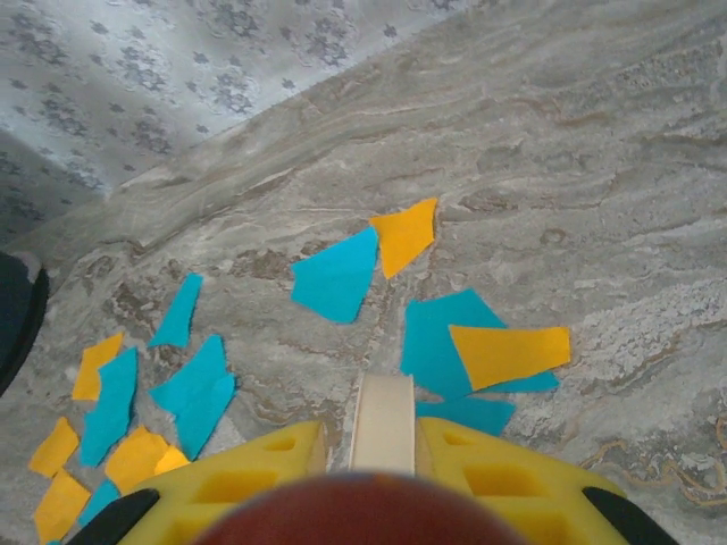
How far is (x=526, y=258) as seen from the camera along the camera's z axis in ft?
0.880

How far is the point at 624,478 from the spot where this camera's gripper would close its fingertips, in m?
0.166

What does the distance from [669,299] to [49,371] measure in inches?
20.63

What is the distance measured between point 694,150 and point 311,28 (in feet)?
1.083

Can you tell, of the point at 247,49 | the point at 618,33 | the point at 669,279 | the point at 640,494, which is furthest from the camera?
the point at 247,49

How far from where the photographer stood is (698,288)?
0.219 metres

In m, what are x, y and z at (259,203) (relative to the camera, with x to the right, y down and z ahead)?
(-0.098, -0.064, 0.411)

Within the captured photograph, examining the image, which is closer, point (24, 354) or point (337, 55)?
point (337, 55)

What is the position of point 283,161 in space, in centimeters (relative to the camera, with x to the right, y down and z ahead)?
(-7.8, -10.7, 42.5)

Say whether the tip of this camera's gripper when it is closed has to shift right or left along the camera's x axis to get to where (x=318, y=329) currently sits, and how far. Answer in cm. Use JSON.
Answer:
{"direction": "left", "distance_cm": 3.4}

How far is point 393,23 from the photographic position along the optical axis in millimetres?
415

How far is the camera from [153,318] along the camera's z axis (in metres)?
0.404

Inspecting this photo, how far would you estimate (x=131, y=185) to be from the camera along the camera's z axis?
21.38 inches

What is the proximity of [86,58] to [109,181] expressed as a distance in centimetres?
16.8

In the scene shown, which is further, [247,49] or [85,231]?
[85,231]

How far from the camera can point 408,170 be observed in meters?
0.346

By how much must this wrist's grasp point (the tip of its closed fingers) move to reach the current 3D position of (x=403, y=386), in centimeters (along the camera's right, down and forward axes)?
(0.7, -1.0, 0.4)

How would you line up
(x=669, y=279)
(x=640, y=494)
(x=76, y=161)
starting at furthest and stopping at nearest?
1. (x=76, y=161)
2. (x=669, y=279)
3. (x=640, y=494)

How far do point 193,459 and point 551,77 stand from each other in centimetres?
37.5

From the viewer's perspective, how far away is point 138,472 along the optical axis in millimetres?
324

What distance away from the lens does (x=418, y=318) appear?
281mm

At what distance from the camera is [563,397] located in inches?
8.82

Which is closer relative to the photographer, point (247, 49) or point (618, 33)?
point (618, 33)

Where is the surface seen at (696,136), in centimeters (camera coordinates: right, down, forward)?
(19.3, -7.9, 25.5)

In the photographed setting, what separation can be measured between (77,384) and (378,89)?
1.281 ft

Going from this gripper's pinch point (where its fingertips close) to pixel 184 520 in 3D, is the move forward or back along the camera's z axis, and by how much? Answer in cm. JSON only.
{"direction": "back", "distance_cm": 3.4}

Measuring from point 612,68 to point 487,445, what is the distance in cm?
32.1
